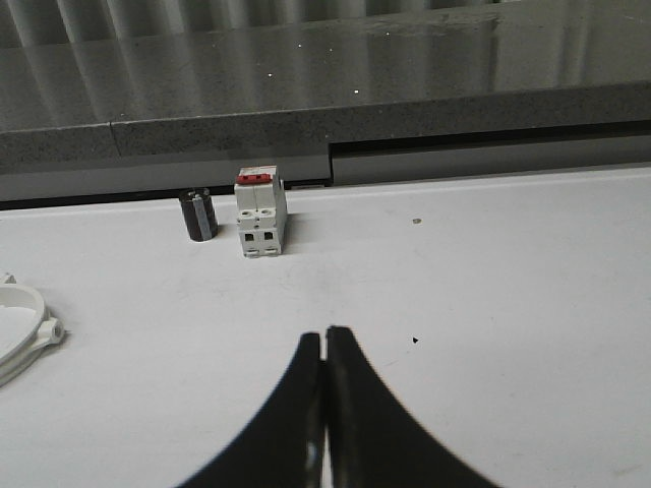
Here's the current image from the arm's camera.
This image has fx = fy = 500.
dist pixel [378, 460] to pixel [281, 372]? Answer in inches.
I'd say 11.1 inches.
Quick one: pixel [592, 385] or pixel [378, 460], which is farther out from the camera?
That would be pixel [592, 385].
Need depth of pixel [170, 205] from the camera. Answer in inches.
Maybe 22.3 inches.
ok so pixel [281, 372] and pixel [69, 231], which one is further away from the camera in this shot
That would be pixel [69, 231].
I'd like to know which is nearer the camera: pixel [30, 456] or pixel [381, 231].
Pixel [30, 456] is the nearer one.
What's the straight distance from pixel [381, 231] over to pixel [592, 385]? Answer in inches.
It's about 8.9 inches.
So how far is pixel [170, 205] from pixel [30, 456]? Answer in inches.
Around 12.3 inches, point to point.
